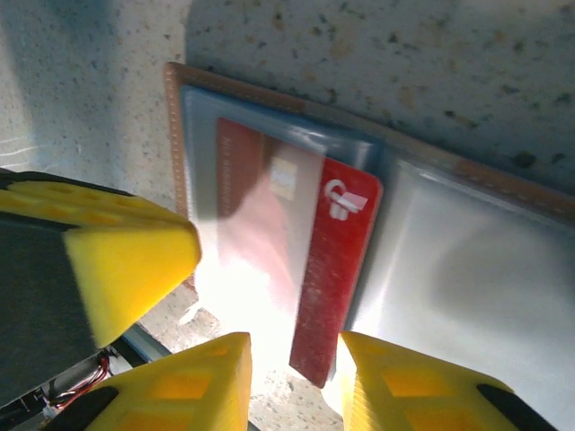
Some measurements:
the red card at (337, 242) left-right relation to gripper: right
